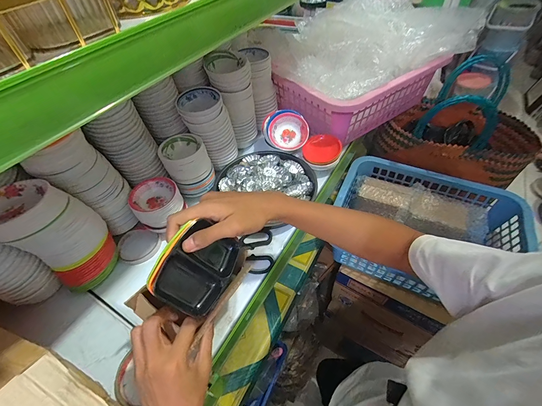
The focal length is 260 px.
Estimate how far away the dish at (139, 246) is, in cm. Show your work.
Opposite edges: (117, 245), (160, 245)
Physical size ~ 8.4 cm
Apparent size = 160 - 117 = 43 px
Distance from the camera = focal length * physical size / apparent size = 260 * 8.4 / 43 = 50.8 cm
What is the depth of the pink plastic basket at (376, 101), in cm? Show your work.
Opposite edges: (271, 76), (449, 62)
Physical size ~ 47.0 cm
Apparent size = sqrt((449 - 271)**2 + (76 - 62)**2) = 179 px
Distance from the camera = focal length * physical size / apparent size = 260 * 47.0 / 179 = 68.3 cm
